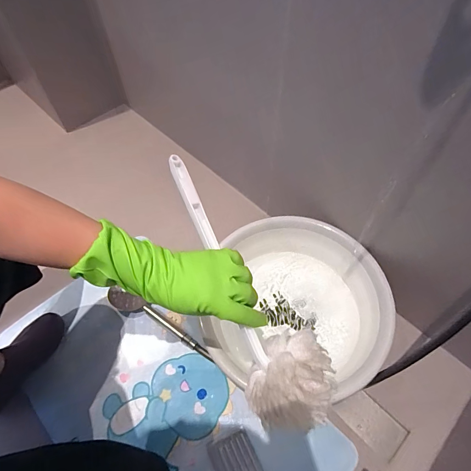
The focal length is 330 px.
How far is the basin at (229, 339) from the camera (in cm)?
69.7
